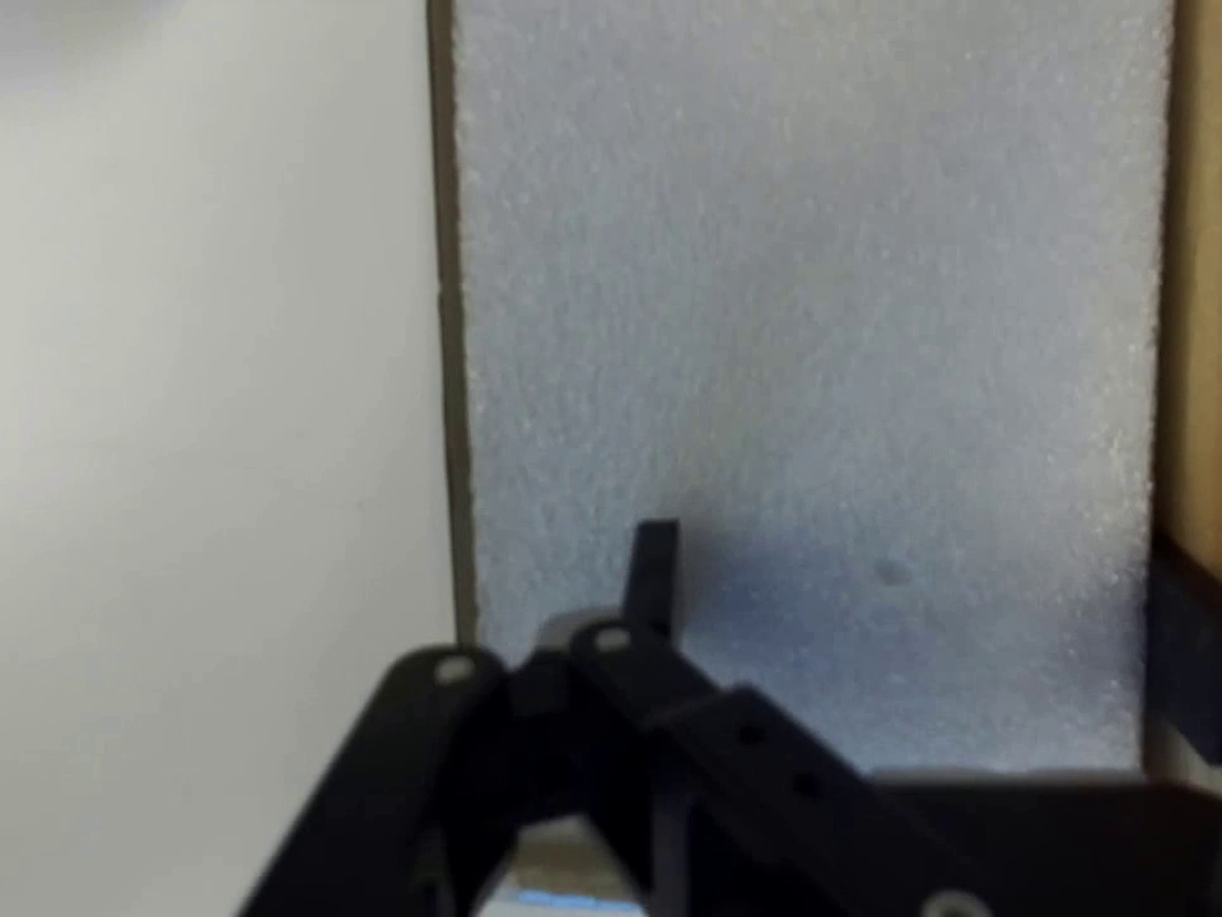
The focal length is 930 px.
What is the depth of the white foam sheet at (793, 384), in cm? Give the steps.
Actual size ≈ 11.5 cm
Edge pixels: (469, 384), (1151, 384)
Apparent size = 1151 − 469 = 682 px
Depth = focal length × actual size ÷ apparent size = 930 × 11.5 ÷ 682 = 15.7 cm
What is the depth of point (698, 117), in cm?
15.5
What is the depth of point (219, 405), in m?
0.214
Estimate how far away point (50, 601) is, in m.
0.225
